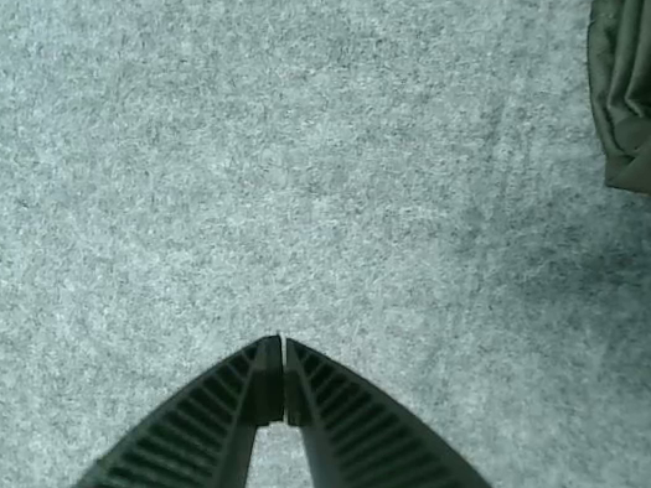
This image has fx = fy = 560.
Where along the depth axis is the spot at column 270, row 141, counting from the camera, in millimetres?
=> The depth is 236 mm.
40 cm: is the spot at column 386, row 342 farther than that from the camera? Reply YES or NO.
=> NO
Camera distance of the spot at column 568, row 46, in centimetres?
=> Somewhere near 20.1 cm.
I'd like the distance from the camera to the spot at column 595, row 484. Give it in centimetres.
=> Depth: 18.9 cm.
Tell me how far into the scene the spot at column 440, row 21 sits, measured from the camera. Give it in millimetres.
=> I'd say 216 mm.
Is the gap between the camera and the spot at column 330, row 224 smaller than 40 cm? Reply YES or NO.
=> YES
